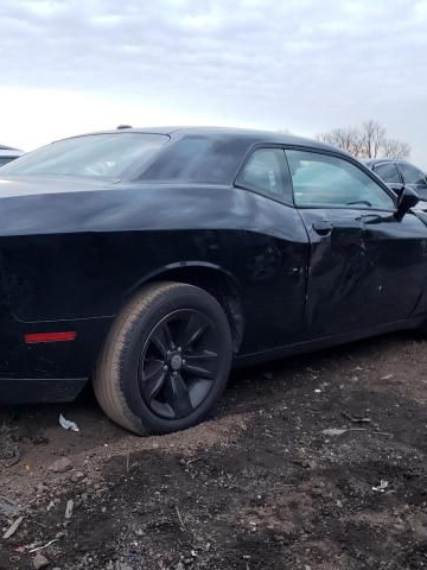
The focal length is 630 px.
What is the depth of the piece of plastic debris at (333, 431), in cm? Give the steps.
Edges: (322, 430), (347, 430)
Actual span ~ 12.9 cm
Apparent span = 347 - 322 = 25 px
Distance from the camera = focal length * actual span / apparent span = 630 * 12.9 / 25 = 325.1 cm
